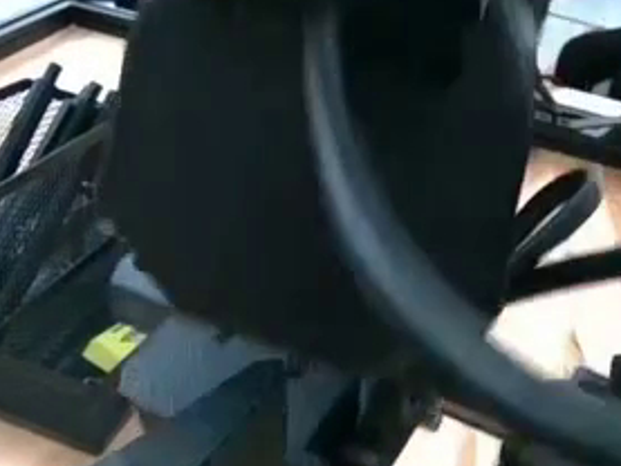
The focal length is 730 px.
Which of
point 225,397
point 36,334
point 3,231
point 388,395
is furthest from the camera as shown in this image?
point 36,334

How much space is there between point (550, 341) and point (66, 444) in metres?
0.261

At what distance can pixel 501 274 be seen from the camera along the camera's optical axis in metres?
0.107

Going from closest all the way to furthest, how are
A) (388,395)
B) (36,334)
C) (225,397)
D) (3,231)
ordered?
1. (225,397)
2. (388,395)
3. (3,231)
4. (36,334)

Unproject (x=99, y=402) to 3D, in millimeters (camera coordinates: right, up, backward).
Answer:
(-86, -71, -310)

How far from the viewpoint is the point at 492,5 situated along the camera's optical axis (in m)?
0.098

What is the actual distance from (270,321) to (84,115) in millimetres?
249

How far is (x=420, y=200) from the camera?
10.2cm

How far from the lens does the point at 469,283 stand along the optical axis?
10.6 cm

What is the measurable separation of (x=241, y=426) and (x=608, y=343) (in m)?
0.383

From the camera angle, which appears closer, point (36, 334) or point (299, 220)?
point (299, 220)

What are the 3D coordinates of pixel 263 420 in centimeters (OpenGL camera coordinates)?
(-0.6, -2.3, -8.9)

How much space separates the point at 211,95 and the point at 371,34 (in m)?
0.023

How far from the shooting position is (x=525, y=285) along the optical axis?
0.117 m

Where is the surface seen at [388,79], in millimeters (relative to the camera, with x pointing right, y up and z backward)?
(11, 21, -100)

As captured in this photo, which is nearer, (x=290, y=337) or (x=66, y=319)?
(x=290, y=337)

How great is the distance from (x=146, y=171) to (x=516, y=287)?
0.061m

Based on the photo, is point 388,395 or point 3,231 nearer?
point 388,395

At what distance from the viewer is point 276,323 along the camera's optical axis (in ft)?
0.355

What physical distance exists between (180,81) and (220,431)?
0.161ft

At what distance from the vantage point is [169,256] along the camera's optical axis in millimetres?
110

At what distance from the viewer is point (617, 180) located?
602mm

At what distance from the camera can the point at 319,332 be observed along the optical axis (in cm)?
10.7
